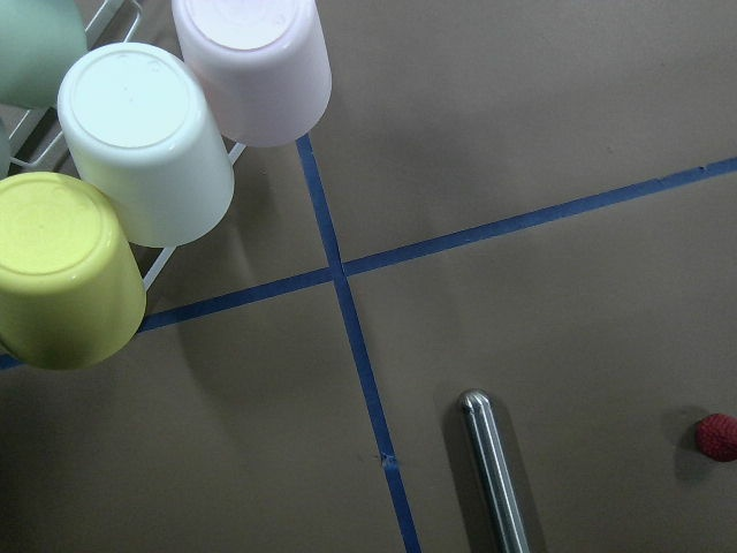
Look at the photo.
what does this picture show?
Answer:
several pastel cups sit upside down on a white wire rack beside a brown surface marked with crossing blue tape, with a shiny metal rod and a small red object nearby.
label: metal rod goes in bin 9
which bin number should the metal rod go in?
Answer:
bin 9
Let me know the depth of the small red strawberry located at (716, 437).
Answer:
34.8 centimeters
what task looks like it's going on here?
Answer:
unclear, maybe picking up or sorting tabletop objects
